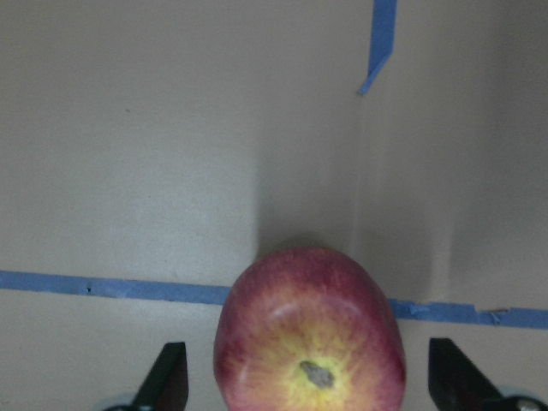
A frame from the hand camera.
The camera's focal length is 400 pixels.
[request] Fingertips: closer than 13 mm to the red apple? Return a boolean.
[reply] False
